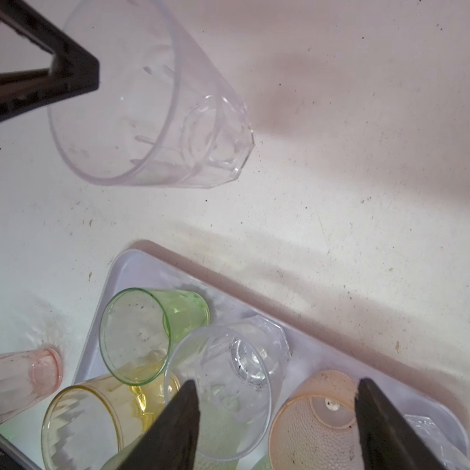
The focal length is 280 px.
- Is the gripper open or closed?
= The gripper's fingers at the bottom edge are open, with a wide gap between them.
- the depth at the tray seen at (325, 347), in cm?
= 25.9
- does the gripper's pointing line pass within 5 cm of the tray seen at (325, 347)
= no
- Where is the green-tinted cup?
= In the pale tray
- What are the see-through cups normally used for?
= They are normally used for holding drinks.
